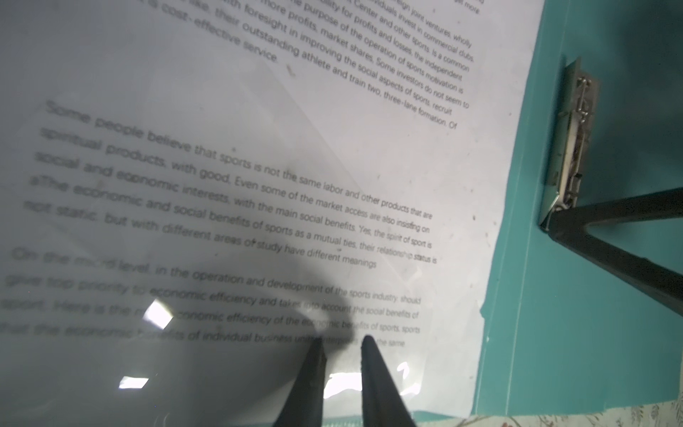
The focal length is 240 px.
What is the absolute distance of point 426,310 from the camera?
0.118 meters

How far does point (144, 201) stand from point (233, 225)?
0.027 m

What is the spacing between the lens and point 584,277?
0.544ft

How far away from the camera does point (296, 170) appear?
0.094 metres

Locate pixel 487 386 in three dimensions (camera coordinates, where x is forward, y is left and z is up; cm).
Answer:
(13.6, -8.3, -9.1)

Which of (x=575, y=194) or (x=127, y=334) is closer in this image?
(x=127, y=334)

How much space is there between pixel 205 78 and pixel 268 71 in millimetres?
22

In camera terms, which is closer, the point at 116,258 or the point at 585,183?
the point at 116,258

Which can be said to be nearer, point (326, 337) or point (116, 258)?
point (116, 258)

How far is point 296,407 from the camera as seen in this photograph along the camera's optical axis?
6.2cm

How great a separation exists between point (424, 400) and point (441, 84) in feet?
0.483

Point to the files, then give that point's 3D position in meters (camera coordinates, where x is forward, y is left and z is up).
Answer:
(369, 129), at (0.104, -0.012, 0.034)

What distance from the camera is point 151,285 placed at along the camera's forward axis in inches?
3.07

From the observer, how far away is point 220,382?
0.283 feet

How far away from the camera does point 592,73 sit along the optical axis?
6.43 inches

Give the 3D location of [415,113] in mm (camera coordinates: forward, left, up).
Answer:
(112, -35, 44)

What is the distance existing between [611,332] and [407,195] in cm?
21.1

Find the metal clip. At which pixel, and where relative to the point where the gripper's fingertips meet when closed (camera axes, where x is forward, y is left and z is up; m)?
[576,147], offset (0.053, -0.145, 0.089)

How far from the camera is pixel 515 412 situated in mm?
145
